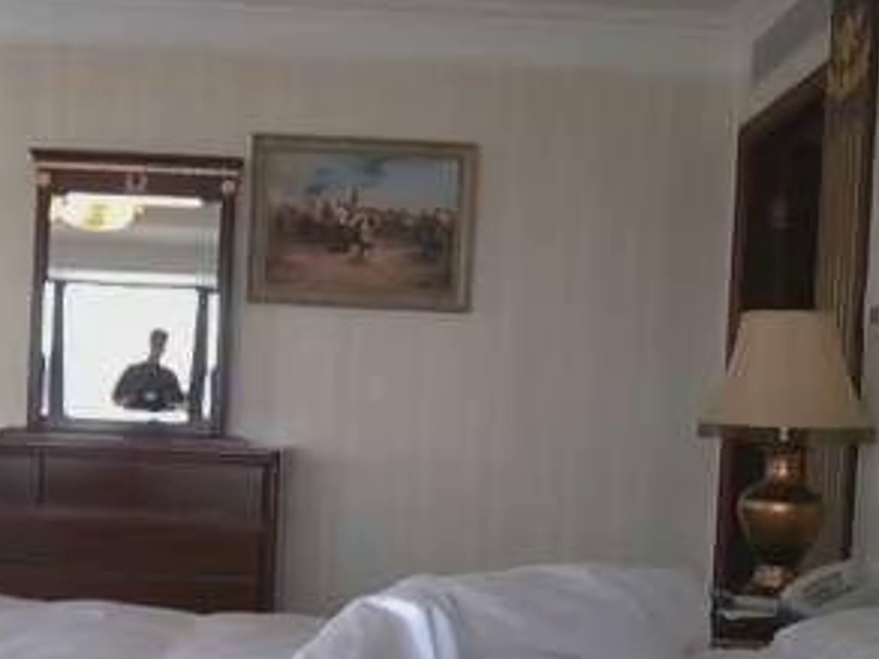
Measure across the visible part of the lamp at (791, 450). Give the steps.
True size: about 58.0 cm
Edge pixels: (749, 311), (817, 533)
Apparent size = sqrt((817 - 749)^2 + (533 - 311)^2) = 232 px
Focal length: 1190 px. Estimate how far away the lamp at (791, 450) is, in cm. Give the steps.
Distance = focal length * true size / apparent size = 1190 * 58.0 / 232 = 297.5 cm
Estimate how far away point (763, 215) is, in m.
4.091
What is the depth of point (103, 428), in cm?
419.7
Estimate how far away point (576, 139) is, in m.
4.269
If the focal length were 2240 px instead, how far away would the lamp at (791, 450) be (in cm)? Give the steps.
Distance = focal length * true size / apparent size = 2240 * 58.0 / 232 = 560.0 cm
